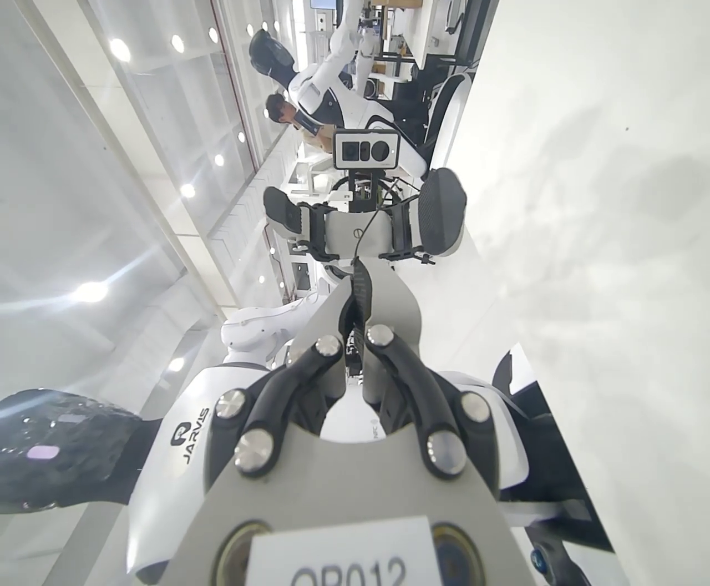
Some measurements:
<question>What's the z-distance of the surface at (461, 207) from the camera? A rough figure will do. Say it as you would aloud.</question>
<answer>fourteen centimetres</answer>
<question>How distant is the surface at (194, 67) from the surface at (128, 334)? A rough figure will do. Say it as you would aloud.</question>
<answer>three hundred eighty-four centimetres</answer>
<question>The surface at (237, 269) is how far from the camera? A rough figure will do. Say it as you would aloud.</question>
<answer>four hundred sixty centimetres</answer>
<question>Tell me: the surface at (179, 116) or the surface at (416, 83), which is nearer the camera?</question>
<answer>the surface at (416, 83)</answer>
